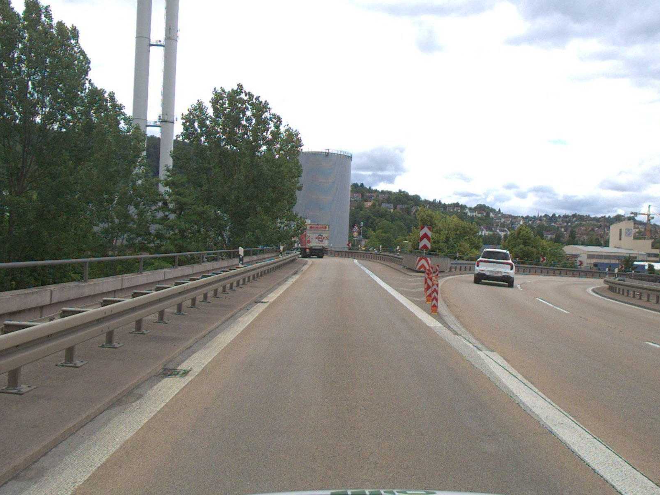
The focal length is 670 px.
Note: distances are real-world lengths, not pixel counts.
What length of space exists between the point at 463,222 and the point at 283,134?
22177 mm

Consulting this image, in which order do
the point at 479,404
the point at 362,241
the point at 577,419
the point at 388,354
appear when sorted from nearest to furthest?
1. the point at 577,419
2. the point at 479,404
3. the point at 388,354
4. the point at 362,241

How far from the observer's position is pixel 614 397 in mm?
6945

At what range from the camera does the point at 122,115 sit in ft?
138

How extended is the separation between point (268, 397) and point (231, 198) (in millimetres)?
41847

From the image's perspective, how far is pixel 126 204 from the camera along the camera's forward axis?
41.2 metres

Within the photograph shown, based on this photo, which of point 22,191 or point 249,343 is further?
point 22,191

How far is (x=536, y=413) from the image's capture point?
6078mm

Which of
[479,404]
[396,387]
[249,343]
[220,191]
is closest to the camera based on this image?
[479,404]

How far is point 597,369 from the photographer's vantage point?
866 centimetres

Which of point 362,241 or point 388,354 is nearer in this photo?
point 388,354

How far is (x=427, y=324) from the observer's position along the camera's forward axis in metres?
12.8

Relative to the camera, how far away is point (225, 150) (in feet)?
150

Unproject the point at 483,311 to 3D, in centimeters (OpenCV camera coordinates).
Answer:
(376, 150, 1621)

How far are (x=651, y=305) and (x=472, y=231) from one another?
1566 inches

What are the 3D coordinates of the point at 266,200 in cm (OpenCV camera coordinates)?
(-422, -300, 4443)

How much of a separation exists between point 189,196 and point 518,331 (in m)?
34.4

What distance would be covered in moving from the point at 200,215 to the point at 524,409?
39.2m

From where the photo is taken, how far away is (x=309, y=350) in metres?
9.48

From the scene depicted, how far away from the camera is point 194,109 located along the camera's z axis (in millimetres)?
45094

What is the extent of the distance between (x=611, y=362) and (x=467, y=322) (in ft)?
13.9

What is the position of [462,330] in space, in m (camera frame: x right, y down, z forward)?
(2.41, 1.44, 12.07)

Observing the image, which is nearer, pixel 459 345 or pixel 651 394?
pixel 651 394
